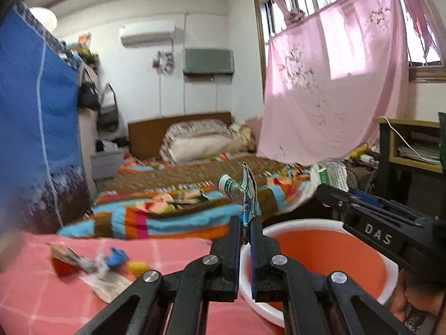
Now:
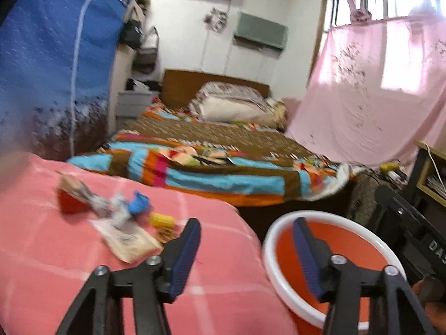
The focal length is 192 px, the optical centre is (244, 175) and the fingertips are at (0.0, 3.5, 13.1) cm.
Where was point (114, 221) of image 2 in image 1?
[99, 274]
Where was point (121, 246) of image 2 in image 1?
[106, 293]
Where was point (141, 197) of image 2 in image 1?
[117, 251]
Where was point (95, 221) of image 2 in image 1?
[85, 278]
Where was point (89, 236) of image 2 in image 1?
[82, 290]
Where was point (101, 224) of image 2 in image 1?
[90, 279]
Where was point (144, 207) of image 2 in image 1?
[121, 259]
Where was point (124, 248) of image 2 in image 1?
[109, 294]
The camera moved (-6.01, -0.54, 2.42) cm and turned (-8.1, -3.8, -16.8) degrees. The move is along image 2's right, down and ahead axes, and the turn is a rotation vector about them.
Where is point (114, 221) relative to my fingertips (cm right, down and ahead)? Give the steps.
Same point in image 1: (99, 274)
Lens distortion: too large to triangulate
Depth ≈ 17.3 cm
Right of the camera ≈ -14.4 cm
Down from the camera ≈ 5.1 cm
From the fingertips = (right, down, depth) - fingertips = (-14.4, 5.1, 17.3) - (0.0, 3.5, 13.1) = (-14.4, 1.6, 4.2) cm
Would closing now pinch that exact spot? no
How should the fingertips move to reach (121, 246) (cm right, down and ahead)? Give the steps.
Same point in image 1: (106, 293)
Lens distortion: too large to triangulate
Depth ≈ 14.8 cm
Right of the camera ≈ -11.9 cm
Down from the camera ≈ 6.9 cm
From the fingertips = (right, down, depth) - fingertips = (-11.9, 6.9, 14.8) - (0.0, 3.5, 13.1) = (-11.9, 3.4, 1.7) cm
Would closing now pinch that exact spot? no
